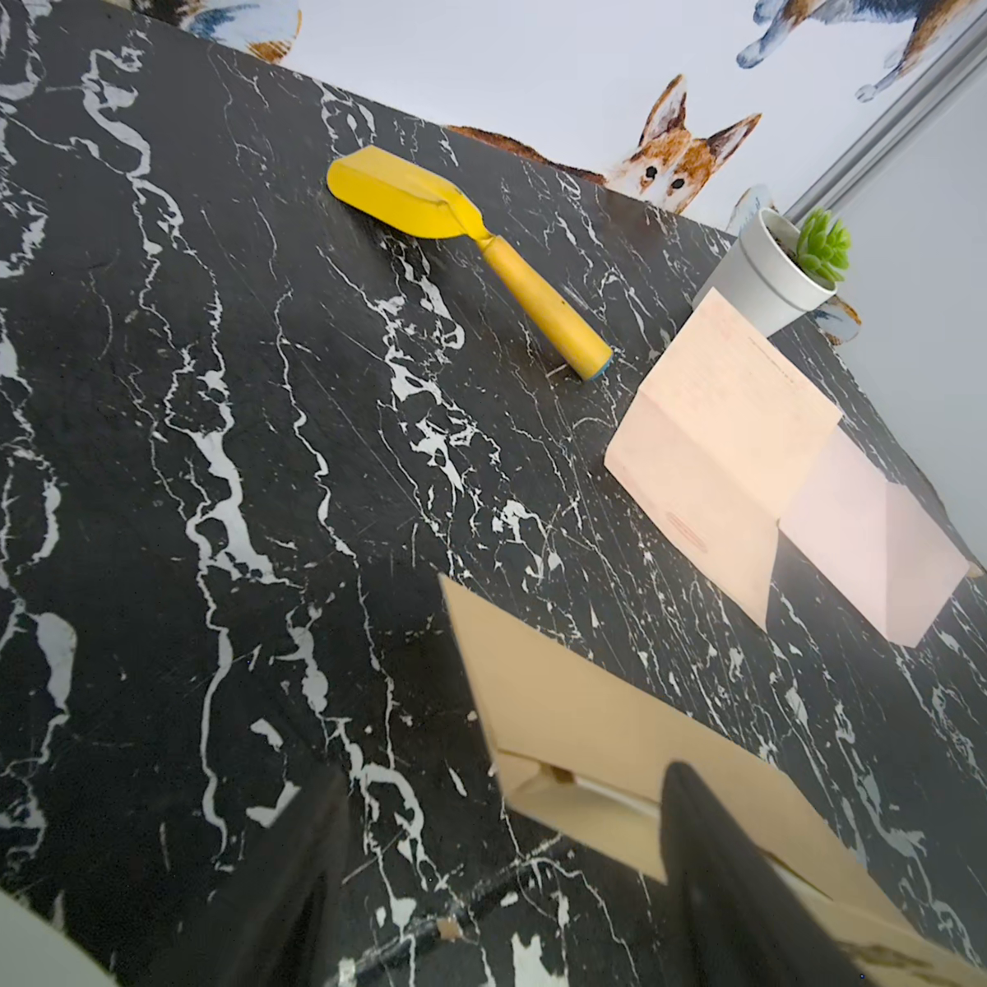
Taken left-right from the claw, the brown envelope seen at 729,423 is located sixteen centimetres right.
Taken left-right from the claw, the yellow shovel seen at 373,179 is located eight centimetres left.
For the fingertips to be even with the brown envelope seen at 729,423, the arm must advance thirty-two centimetres.
